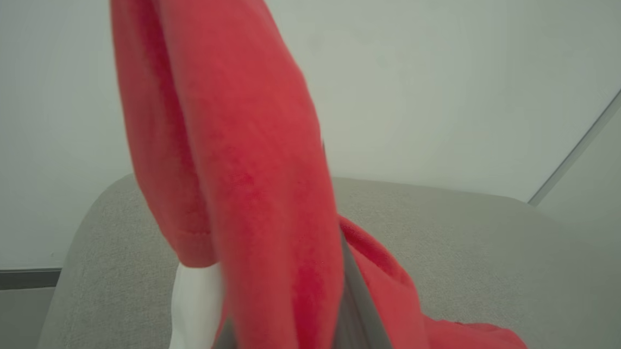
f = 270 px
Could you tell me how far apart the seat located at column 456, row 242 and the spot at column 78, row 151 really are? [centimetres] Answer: 53.2 centimeters
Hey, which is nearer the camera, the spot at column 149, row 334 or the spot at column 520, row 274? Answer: the spot at column 149, row 334
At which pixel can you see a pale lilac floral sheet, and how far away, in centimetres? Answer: This photo doesn't show any pale lilac floral sheet.
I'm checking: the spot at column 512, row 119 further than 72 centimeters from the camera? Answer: no
